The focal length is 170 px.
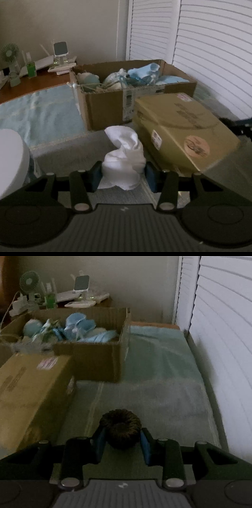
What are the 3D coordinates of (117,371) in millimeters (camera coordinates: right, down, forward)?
(-11, -14, 227)

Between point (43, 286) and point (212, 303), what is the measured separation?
818mm

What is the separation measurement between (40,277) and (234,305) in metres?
0.982

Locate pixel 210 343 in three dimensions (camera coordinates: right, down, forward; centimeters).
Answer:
(14.3, -6.6, 27.2)

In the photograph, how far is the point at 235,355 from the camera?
186 millimetres

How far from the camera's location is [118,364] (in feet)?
0.721

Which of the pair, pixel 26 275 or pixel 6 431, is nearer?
pixel 6 431

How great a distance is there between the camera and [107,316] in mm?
305

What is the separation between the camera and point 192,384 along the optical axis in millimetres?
239

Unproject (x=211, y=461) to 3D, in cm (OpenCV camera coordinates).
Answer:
(3.8, 3.4, 6.5)

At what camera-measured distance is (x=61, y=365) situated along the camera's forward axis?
184 mm

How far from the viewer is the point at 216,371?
0.243 meters

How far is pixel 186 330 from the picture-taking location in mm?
415

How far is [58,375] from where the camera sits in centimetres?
17.4

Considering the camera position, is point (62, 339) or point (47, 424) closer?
point (47, 424)

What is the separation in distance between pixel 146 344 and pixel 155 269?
0.642 meters

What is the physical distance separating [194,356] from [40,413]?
0.318 metres

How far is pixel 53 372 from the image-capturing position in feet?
0.570

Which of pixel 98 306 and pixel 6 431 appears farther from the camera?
pixel 98 306

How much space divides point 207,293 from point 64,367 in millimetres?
281

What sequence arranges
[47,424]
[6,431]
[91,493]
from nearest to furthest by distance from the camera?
[91,493] < [6,431] < [47,424]

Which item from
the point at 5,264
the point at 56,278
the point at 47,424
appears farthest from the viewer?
the point at 56,278

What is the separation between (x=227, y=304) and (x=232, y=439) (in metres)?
0.179
